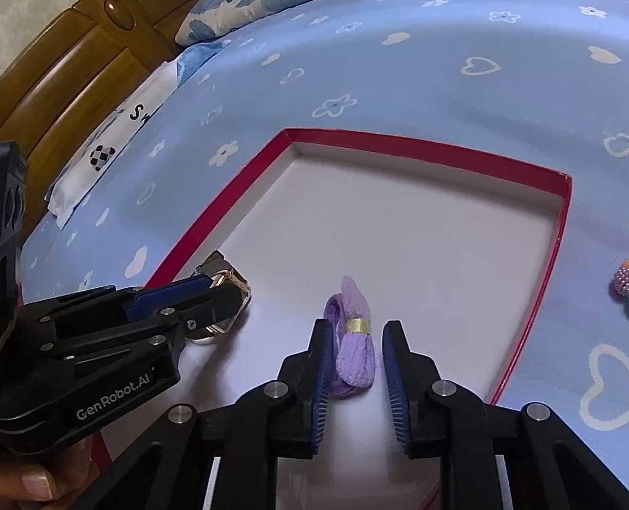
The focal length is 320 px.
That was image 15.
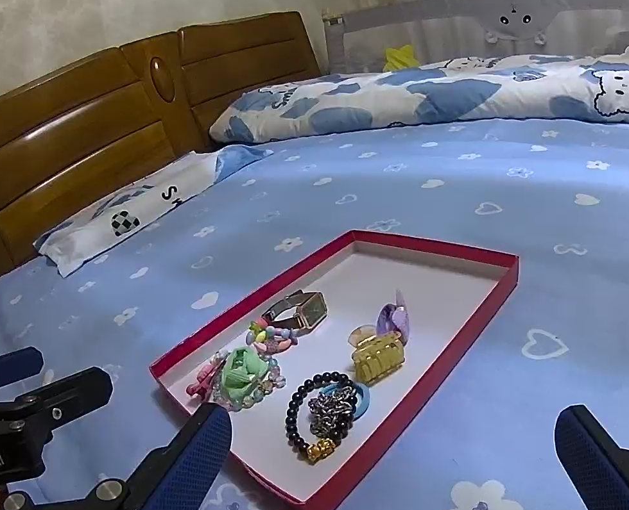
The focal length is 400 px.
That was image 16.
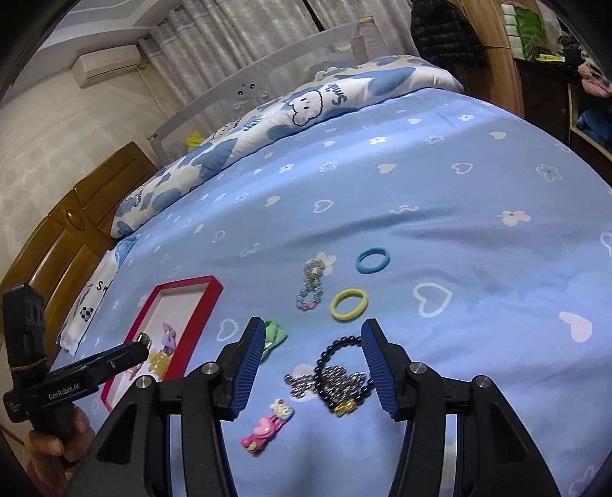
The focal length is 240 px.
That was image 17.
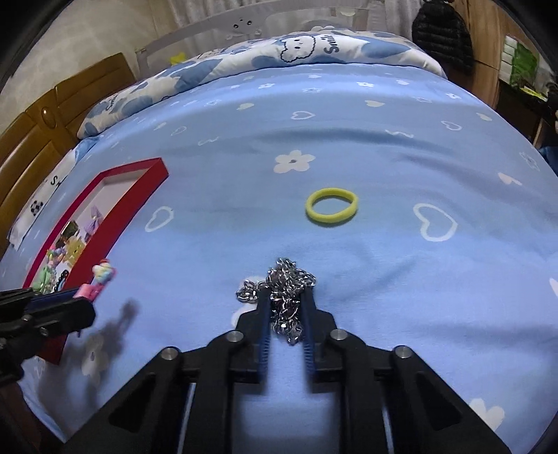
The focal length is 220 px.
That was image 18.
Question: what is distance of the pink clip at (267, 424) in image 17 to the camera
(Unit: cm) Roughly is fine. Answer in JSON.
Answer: {"value_cm": 16}

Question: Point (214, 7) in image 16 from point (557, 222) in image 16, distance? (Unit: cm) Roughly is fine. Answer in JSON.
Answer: {"value_cm": 170}

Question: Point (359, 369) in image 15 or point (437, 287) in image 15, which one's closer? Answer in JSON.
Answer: {"value": "point (359, 369) in image 15"}

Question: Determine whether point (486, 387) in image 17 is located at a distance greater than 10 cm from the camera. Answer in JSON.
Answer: {"value": false}

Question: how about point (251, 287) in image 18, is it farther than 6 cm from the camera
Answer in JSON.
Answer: {"value": true}

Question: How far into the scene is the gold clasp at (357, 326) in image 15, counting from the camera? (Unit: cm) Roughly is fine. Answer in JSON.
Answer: {"value_cm": 13}

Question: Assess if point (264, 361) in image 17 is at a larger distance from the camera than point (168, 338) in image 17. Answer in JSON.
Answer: {"value": false}

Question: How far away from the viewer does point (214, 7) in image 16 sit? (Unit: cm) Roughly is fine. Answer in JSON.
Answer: {"value_cm": 148}

